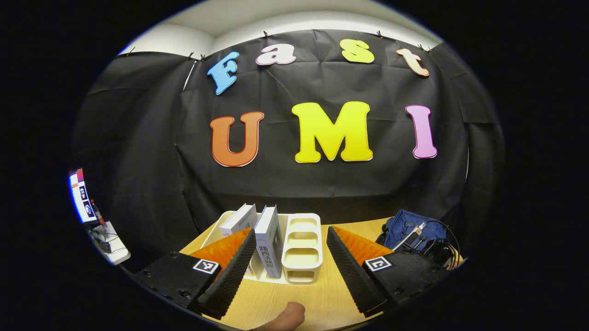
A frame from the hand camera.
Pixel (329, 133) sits 21.6 inches from the camera.
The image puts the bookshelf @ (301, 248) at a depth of 11.6 inches.
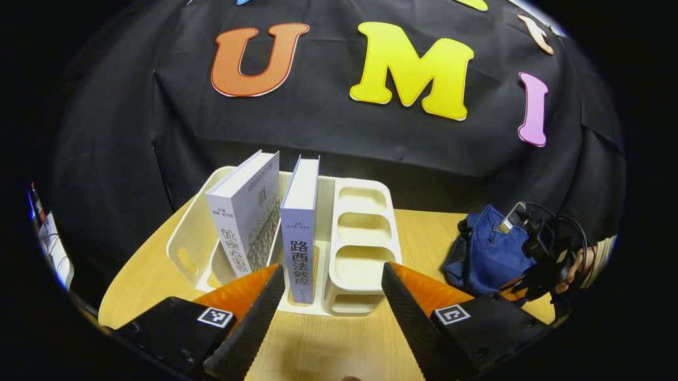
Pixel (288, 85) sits 16.5 inches from the camera.
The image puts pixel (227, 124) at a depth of 18.1 inches.
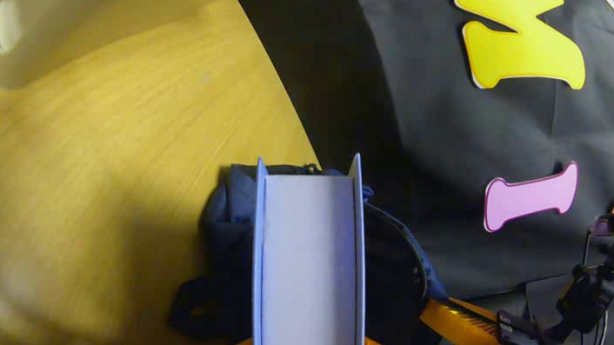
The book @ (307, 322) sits 3.6 inches from the camera.
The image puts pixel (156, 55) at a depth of 7.8 inches.
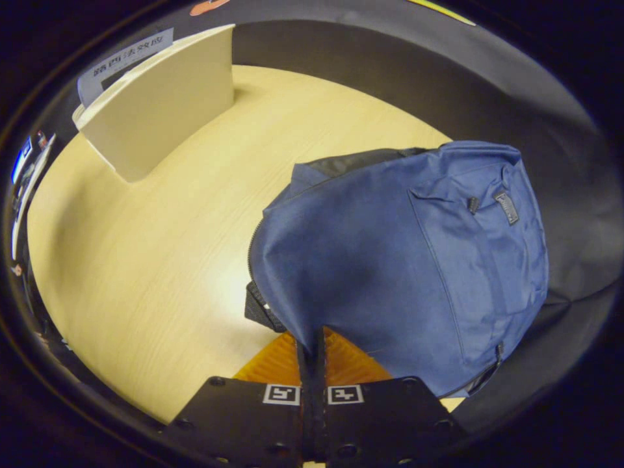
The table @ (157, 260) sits 6.9 inches from the camera.
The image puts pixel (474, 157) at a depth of 7.2 inches.
